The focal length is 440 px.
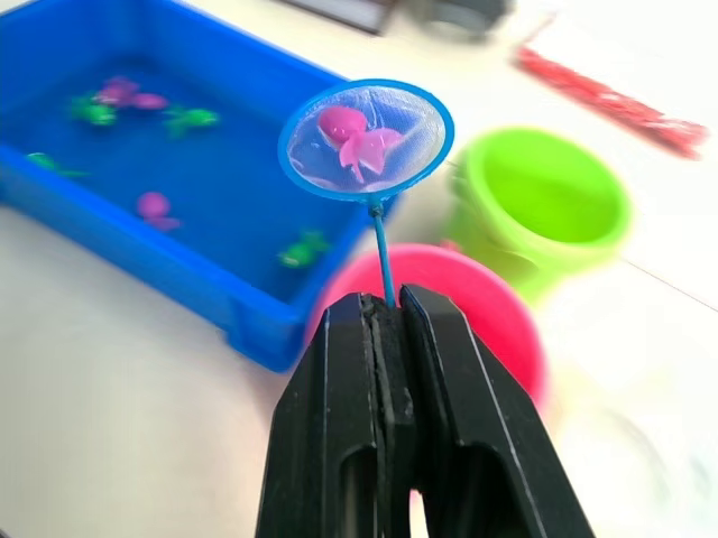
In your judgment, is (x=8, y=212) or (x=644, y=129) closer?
(x=8, y=212)

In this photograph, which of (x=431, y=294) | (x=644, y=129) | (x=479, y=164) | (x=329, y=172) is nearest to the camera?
(x=431, y=294)

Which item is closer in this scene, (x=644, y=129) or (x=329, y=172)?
(x=329, y=172)

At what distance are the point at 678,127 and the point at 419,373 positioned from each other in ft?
1.84

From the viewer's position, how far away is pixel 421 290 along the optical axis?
8.3cm

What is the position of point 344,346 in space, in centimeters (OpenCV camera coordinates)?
(-0.2, 1.2, 6.7)

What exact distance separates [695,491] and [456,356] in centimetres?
30.9

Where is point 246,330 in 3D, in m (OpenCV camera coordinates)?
(-0.064, 0.037, 0.249)

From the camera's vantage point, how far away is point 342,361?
6.5 centimetres

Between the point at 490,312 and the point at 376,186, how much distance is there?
106mm

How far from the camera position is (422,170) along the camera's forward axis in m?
0.17

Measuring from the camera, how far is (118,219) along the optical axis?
228 mm

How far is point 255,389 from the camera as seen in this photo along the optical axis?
26.1 cm

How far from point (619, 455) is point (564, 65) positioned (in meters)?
0.43

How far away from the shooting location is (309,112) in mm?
190

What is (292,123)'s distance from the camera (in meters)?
0.19

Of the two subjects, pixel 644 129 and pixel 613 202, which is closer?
pixel 613 202

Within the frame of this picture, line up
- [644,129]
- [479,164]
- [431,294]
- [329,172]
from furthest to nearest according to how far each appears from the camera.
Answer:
[644,129]
[479,164]
[329,172]
[431,294]

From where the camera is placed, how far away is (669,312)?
0.35 metres

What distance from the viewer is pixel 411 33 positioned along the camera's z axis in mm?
495

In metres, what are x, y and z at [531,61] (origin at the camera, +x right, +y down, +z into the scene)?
(0.198, -0.236, 0.501)

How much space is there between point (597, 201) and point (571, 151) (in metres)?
0.04

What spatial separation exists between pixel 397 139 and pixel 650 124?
0.43 metres
